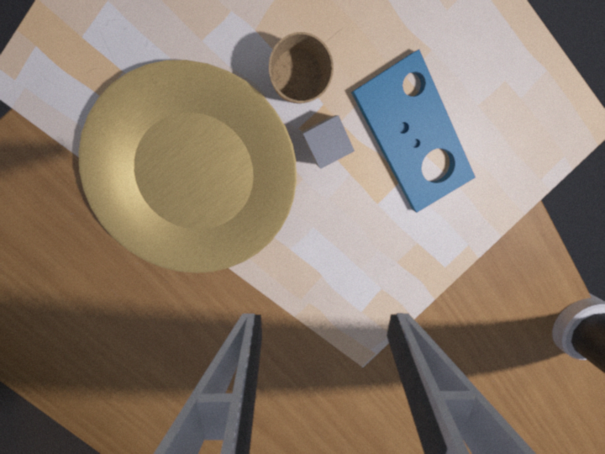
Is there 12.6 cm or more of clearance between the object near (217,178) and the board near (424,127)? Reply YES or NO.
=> NO
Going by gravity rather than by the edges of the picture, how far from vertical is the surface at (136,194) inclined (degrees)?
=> 72°
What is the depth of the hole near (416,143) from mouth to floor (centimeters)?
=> 0.5 cm
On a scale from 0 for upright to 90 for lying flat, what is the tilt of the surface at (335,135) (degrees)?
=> 90°
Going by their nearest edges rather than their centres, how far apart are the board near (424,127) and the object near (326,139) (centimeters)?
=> 3.0 cm
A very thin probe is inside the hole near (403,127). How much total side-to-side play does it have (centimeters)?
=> 1.3 cm
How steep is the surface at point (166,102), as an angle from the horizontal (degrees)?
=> 19°
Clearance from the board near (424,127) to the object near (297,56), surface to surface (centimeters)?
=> 3.3 cm
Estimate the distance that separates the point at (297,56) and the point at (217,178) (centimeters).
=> 15.4 cm
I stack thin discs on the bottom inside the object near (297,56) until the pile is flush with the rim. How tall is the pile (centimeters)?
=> 5.3 cm
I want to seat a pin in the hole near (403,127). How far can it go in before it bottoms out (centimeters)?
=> 0.7 cm
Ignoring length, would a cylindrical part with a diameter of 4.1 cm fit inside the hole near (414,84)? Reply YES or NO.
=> NO
